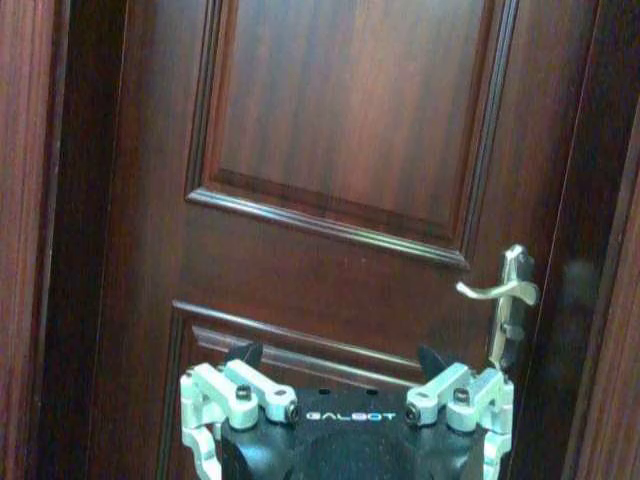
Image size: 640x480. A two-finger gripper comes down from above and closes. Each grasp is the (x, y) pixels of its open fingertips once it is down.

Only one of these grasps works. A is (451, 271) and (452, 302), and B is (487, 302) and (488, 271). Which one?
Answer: B

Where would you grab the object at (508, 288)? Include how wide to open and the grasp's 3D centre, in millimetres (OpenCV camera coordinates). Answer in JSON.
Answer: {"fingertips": [[486, 302], [489, 271]], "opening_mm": 35, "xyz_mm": [242, 47, 482]}

